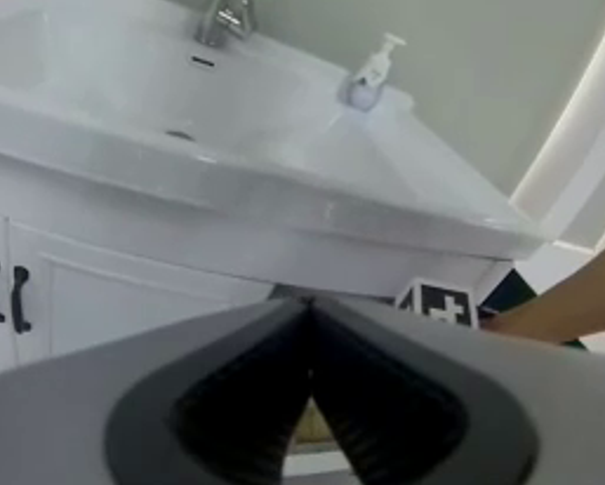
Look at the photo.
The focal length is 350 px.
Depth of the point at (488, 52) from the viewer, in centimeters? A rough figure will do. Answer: Depth: 89 cm.
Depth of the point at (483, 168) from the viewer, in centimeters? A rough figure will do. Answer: Depth: 119 cm.
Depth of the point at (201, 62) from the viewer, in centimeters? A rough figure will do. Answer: Depth: 55 cm.
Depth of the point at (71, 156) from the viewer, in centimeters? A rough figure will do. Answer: Depth: 24 cm.
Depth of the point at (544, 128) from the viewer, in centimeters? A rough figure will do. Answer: Depth: 113 cm.
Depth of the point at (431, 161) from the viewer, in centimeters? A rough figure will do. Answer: Depth: 60 cm.
